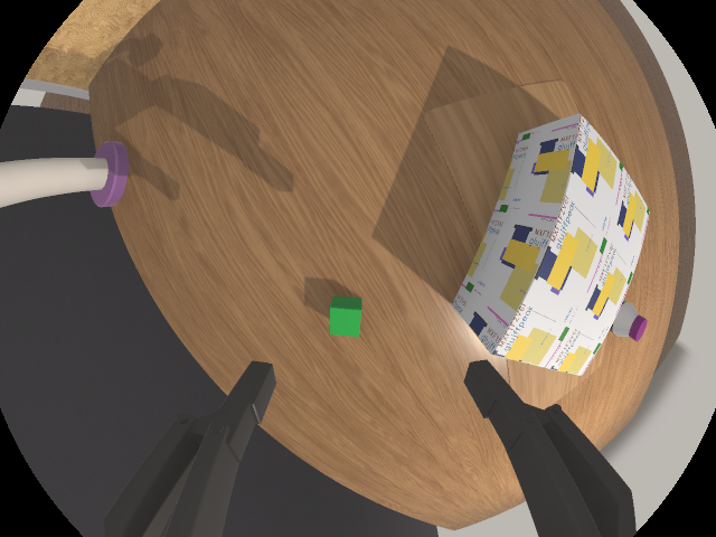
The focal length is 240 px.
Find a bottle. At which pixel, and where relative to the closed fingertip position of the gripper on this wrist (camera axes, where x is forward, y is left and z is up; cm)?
(621, 319), offset (5.4, -31.0, -1.1)

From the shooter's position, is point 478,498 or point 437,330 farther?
point 478,498

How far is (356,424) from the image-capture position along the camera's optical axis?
271 mm

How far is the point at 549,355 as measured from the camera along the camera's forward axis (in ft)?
0.458

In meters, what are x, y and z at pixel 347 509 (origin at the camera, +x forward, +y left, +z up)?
(0.367, 0.026, -0.584)

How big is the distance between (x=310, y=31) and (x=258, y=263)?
0.795 ft

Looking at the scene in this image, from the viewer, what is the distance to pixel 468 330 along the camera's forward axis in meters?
0.231

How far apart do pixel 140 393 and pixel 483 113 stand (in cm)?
51.7

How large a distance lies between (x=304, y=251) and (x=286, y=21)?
25.0cm

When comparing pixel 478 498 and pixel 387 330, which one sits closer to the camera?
pixel 387 330

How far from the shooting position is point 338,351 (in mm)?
238

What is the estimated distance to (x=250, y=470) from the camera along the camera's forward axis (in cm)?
27.0

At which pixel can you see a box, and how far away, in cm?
(555, 250), 11.7 cm

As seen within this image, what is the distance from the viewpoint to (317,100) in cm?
17.3

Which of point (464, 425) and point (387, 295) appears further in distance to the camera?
point (464, 425)

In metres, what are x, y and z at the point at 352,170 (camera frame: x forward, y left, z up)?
(0.191, 0.004, 0.083)

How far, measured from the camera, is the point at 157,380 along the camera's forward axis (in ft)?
0.755

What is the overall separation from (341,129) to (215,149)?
0.410ft

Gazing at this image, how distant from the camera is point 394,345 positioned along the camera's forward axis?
0.235 m

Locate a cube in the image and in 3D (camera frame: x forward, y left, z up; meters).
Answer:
[345, 316], at (0.197, 0.011, -0.040)
